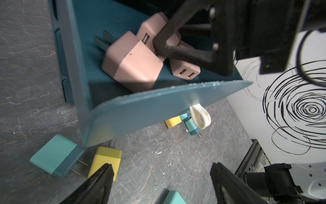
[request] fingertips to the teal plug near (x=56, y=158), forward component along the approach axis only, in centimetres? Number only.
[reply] 4.4
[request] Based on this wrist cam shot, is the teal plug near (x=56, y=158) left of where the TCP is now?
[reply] Yes.
